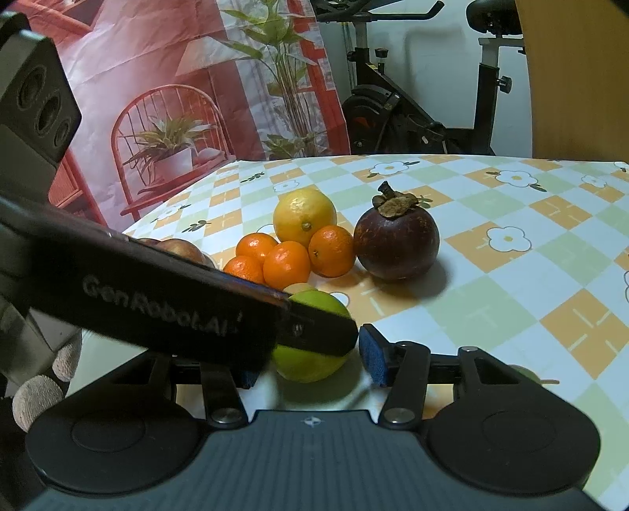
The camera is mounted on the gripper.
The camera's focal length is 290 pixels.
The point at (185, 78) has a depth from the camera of 79.8 centimetres.
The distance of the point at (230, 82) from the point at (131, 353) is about 99.9 centimetres.
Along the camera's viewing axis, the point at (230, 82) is 88.9 centimetres out.
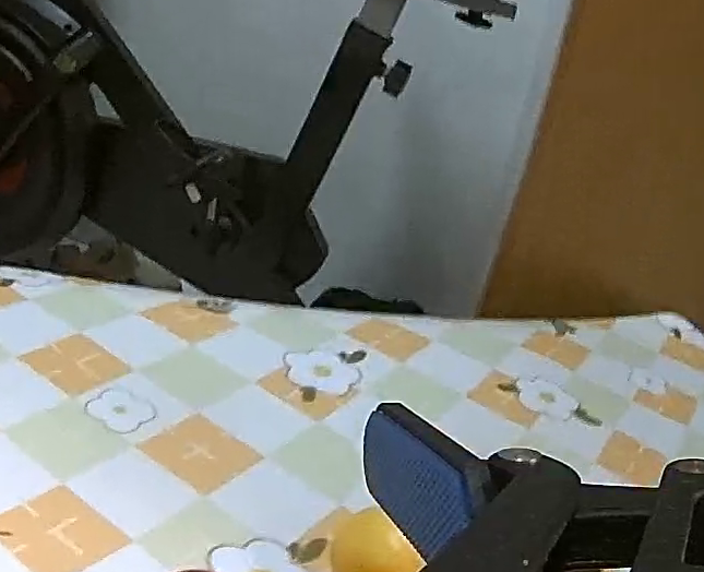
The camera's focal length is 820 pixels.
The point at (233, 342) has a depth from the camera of 58.8 centimetres.
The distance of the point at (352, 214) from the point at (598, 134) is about 76.6 centimetres.
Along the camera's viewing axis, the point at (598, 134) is 76.5 centimetres out.
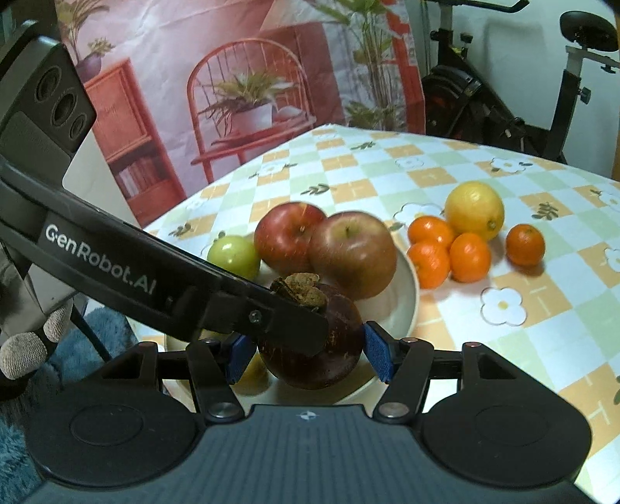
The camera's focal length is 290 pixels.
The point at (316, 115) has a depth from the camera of 96.2 centimetres.
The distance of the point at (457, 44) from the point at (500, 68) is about 28.5 centimetres.
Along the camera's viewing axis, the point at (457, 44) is 82.4 centimetres out.
